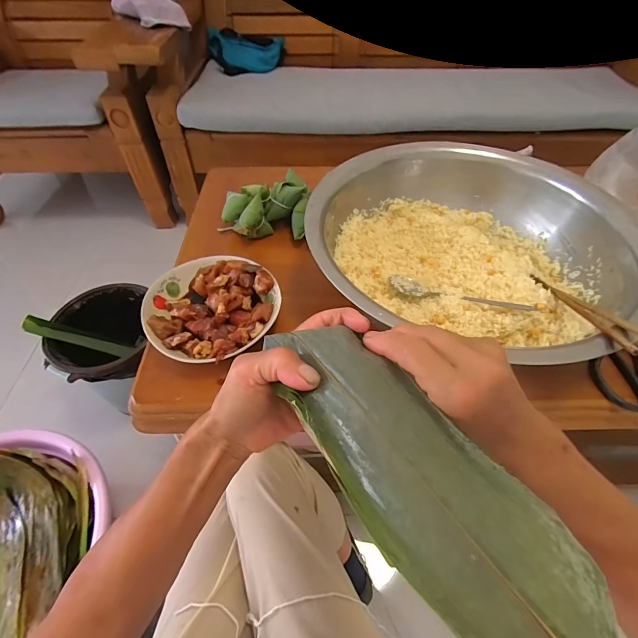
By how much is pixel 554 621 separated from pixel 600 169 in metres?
0.696

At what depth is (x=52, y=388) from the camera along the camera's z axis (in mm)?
970

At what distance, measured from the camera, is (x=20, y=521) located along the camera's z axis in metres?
0.654

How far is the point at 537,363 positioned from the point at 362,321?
0.191 meters

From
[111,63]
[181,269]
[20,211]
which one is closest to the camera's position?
[181,269]

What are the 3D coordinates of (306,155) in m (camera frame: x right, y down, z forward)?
(-0.040, -0.503, 1.093)

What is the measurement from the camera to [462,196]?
601 mm

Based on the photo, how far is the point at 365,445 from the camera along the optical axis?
183 millimetres

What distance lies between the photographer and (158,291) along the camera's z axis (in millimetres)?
491

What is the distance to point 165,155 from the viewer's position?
1125 mm

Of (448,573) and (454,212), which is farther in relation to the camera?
(454,212)

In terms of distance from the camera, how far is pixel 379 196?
23.24 inches

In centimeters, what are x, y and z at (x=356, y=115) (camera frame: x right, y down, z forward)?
(10.8, -58.7, 102.6)

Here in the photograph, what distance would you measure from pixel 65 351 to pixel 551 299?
0.884 metres

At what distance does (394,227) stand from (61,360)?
68.1cm

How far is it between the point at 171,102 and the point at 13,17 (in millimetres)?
824

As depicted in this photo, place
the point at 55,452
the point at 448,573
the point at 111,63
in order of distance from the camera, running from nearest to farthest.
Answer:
the point at 448,573, the point at 55,452, the point at 111,63

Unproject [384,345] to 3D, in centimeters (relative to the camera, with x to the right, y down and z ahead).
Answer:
(4.1, 1.6, 22.2)

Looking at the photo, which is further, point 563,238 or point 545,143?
point 545,143

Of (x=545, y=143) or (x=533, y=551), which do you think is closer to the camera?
(x=533, y=551)

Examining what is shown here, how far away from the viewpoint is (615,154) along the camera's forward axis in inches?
22.41

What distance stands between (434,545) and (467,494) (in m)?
0.030

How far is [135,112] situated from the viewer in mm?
1027
